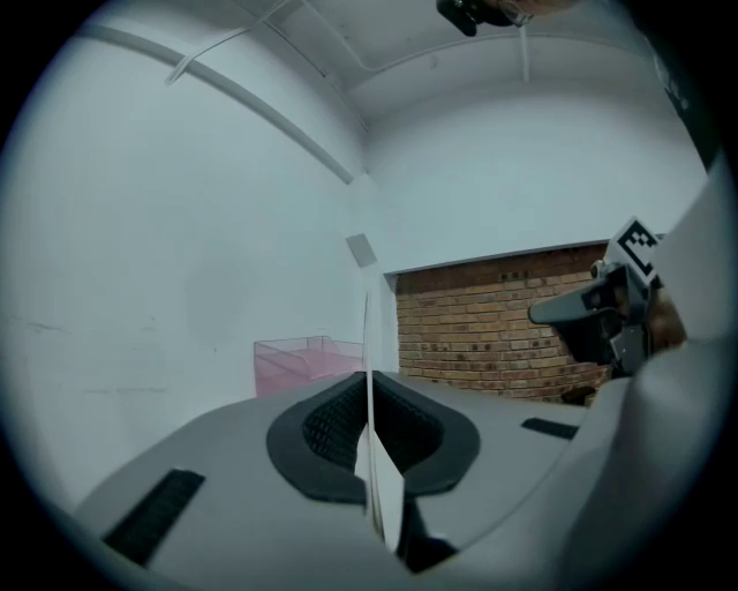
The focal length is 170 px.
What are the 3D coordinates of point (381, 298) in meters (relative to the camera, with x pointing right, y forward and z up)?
(0.093, 1.085, -0.040)

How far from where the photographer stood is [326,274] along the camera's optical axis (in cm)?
90.4

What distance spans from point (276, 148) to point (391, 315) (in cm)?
118.0

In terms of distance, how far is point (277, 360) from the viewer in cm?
40.2

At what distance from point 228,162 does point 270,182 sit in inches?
7.88

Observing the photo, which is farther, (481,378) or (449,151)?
(449,151)

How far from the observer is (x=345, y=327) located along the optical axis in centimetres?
98.6

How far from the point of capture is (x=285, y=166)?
2.313 feet

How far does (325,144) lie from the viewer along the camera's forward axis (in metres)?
0.884

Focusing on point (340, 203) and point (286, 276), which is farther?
point (340, 203)

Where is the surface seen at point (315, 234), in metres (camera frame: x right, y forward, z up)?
(-0.264, 0.858, 0.297)

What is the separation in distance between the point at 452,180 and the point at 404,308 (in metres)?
0.912

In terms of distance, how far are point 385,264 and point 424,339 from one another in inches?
21.79

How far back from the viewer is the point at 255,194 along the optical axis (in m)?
0.581

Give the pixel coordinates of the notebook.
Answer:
[368,348]

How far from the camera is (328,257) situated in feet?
3.043

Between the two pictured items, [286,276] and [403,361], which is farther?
[403,361]

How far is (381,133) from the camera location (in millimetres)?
1285
